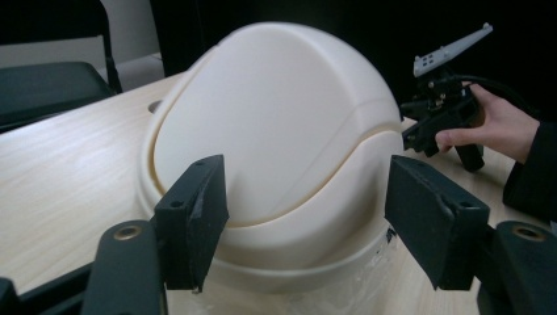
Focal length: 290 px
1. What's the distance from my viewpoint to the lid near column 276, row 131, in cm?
12.0cm
